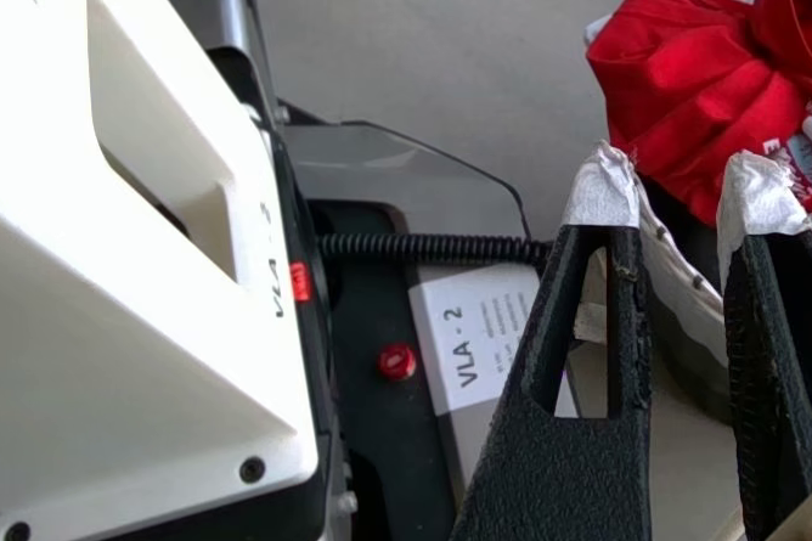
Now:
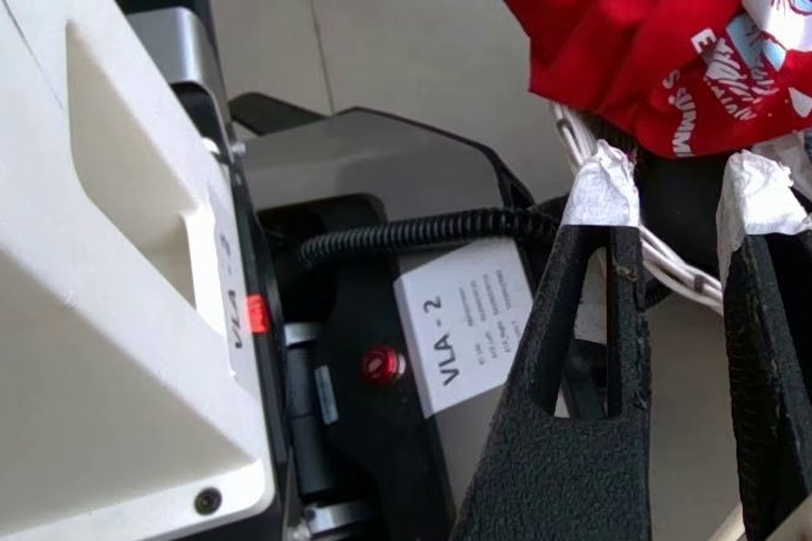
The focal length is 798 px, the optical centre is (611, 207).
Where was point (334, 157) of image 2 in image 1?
[354, 163]
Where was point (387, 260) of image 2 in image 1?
[404, 268]
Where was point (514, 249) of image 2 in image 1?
[535, 276]
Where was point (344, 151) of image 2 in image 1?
[358, 160]
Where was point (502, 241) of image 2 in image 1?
[524, 267]
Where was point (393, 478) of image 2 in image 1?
[394, 468]
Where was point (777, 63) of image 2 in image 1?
out of view
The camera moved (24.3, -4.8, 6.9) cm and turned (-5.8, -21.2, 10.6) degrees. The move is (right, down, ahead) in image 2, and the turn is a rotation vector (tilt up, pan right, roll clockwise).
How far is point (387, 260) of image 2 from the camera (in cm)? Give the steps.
In image 1: (404, 268)
Lens distortion: small
With the camera's turn undone = (404, 268) rotated by (5.8, 21.2, -10.6) degrees = (710, 195)
Shift in x = 710 − 387 = 323 px
Pixels from centre = 710 − 611 = 99 px
Depth = (focal length × move right − pixels from centre × move ahead) ÷ shift = (798 × 24.3 − 99 × 6.9) ÷ 323 = (19391.4 − 683.1) ÷ 323 = 18708.3 ÷ 323 = 57.9 cm
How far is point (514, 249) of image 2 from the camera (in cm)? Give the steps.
In image 1: (535, 276)
Lens distortion: small
With the camera's turn undone = (535, 276) rotated by (5.8, 21.2, -10.6) degrees = (841, 181)
Shift in x = 841 − 514 = 327 px
Pixels from centre = 841 − 611 = 230 px
Depth = (focal length × move right − pixels from centre × move ahead) ÷ shift = (798 × 24.3 − 230 × 6.9) ÷ 327 = (19391.4 − 1587) ÷ 327 = 17804.4 ÷ 327 = 54.4 cm
